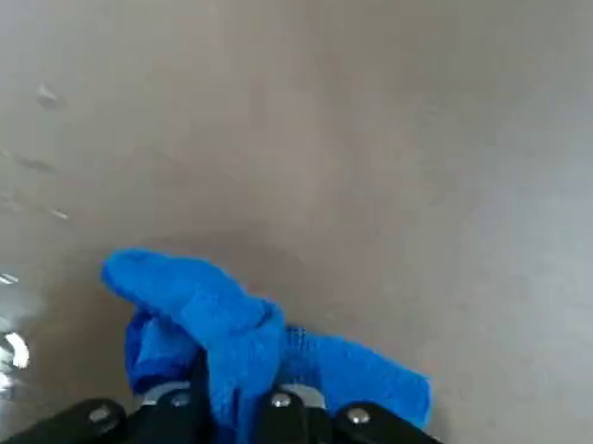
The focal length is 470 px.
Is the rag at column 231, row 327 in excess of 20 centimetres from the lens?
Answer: No.
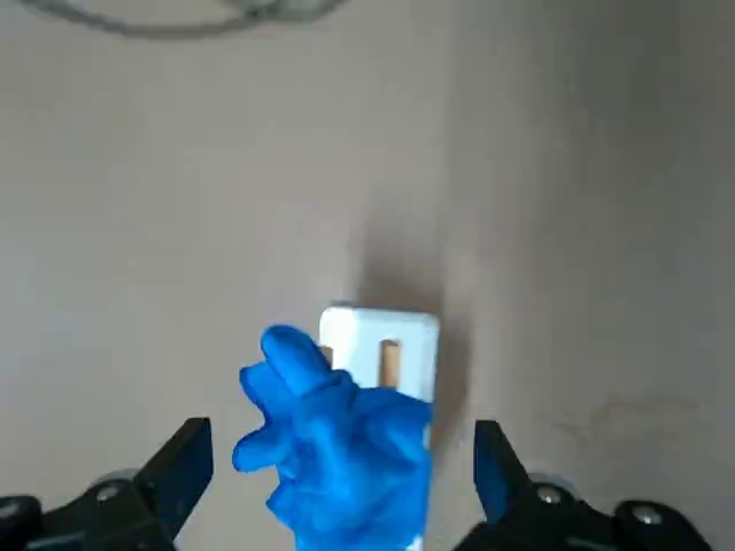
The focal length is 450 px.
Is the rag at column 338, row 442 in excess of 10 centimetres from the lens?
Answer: Yes.
